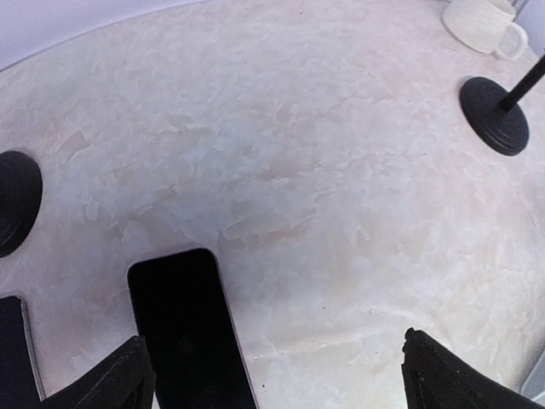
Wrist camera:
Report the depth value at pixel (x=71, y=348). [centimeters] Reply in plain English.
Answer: The depth of pixel (x=71, y=348) is 18.7 centimeters.
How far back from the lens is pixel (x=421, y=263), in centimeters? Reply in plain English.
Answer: Pixel (x=421, y=263) sits 22.9 centimeters from the camera.
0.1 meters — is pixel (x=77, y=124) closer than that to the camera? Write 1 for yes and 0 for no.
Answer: 0
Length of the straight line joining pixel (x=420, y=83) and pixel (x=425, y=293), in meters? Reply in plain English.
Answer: The vector from pixel (x=420, y=83) to pixel (x=425, y=293) has a length of 0.233 meters.
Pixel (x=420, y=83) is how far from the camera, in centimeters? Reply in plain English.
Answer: The camera sees pixel (x=420, y=83) at a depth of 30.2 centimeters.
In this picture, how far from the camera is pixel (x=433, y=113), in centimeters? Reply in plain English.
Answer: The distance between the lens and pixel (x=433, y=113) is 28.7 centimeters.
